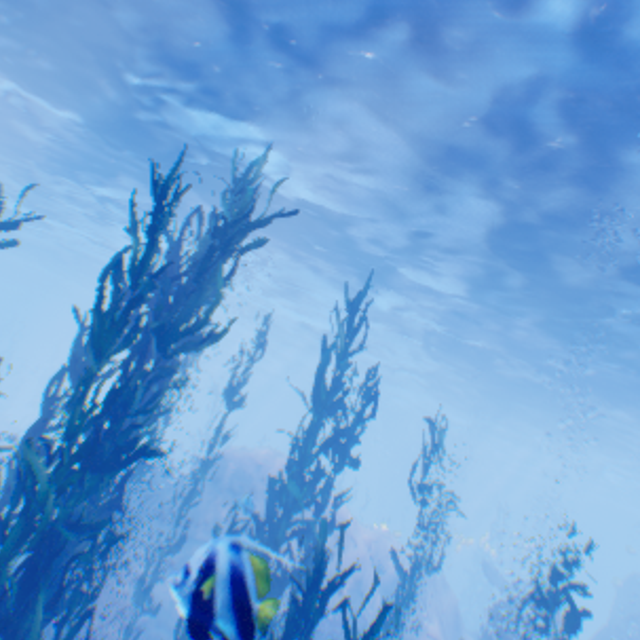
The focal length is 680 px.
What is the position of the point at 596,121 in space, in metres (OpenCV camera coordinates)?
(4.95, -3.57, 11.32)

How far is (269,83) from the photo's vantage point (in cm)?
1448

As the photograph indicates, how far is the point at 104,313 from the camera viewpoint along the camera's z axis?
6.97 metres

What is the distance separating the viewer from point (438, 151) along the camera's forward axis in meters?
14.6

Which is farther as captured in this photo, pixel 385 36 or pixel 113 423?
pixel 385 36

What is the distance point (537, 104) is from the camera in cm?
1150

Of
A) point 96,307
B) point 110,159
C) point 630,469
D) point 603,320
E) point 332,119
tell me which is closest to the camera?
point 96,307

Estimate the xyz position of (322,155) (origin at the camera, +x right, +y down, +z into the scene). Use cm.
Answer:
(7, -434, 1710)

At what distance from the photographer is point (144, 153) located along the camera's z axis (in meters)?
22.1

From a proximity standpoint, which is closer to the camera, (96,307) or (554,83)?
(96,307)

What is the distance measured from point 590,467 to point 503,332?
3444 centimetres

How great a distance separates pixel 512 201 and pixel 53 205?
26858mm

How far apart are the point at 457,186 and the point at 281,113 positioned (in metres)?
4.59

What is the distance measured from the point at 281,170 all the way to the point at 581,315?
1073cm

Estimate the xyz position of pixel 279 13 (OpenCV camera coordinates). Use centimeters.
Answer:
(-75, -567, 1179)

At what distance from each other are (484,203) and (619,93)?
19.7 feet

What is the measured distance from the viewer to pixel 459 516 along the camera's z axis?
62.3 metres

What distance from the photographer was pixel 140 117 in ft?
63.1

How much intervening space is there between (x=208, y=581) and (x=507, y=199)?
1315 cm

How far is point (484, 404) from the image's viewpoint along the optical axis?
148 ft

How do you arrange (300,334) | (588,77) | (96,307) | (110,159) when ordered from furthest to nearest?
(300,334)
(110,159)
(588,77)
(96,307)

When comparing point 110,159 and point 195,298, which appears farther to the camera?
point 110,159

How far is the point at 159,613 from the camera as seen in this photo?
22.0m
